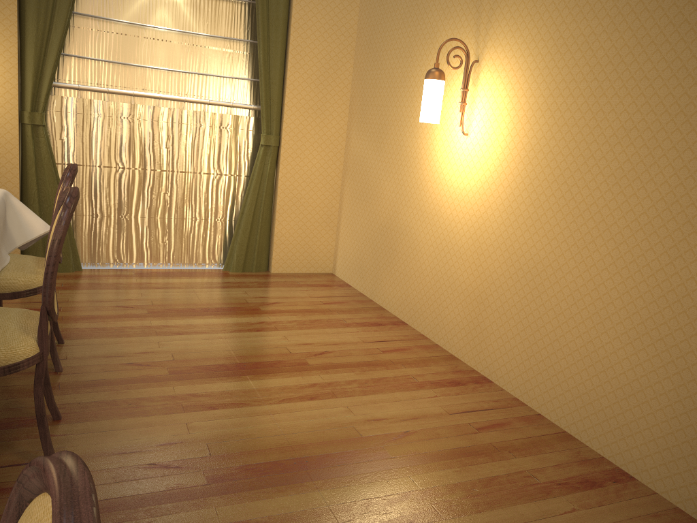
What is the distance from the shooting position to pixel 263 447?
2.36m

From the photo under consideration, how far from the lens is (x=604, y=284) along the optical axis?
8.47ft

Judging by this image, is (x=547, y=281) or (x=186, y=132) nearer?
(x=547, y=281)

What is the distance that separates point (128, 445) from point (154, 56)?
10.6 feet

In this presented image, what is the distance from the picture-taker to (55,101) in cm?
428

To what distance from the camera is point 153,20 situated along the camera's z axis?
4.46m

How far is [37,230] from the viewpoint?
312 cm

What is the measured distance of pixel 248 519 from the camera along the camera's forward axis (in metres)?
1.93

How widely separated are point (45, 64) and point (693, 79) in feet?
12.7

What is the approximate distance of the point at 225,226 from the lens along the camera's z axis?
16.4ft

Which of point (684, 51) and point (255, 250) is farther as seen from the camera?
point (255, 250)

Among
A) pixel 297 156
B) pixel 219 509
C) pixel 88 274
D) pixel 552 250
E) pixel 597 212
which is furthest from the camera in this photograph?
pixel 297 156

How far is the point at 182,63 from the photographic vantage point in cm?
461

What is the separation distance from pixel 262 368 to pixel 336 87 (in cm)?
268

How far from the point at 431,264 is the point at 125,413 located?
6.73 ft

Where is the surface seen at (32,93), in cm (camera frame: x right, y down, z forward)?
(-213, -113, 407)

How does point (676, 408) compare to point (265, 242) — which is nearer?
point (676, 408)

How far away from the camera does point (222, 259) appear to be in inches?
198

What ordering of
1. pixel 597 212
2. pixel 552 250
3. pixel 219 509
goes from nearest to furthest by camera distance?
pixel 219 509 < pixel 597 212 < pixel 552 250

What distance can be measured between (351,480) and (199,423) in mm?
700

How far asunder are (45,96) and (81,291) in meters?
1.35

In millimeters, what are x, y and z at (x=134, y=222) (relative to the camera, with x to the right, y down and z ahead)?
(-1663, -304, 4689)

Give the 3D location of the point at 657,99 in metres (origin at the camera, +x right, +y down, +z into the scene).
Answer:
(1.20, -0.63, 2.35)
